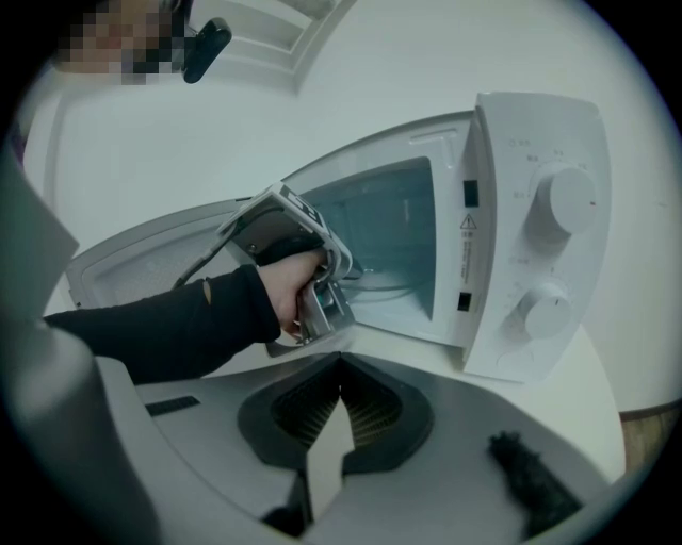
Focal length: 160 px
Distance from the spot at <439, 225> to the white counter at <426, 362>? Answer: 16 centimeters
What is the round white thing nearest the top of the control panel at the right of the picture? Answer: It is a control knob.
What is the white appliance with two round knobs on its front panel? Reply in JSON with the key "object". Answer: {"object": "microwave oven"}
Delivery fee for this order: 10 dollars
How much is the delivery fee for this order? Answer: The delivery fee is 10 dollars.
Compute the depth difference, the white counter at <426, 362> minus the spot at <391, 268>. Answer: -19 centimeters
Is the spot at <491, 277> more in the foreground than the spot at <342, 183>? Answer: yes
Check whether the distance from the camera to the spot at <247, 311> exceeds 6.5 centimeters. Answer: yes
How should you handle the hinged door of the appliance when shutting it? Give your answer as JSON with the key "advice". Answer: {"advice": "Make sure the person's hand and the held device are clear, then push the door gently until it latches."}
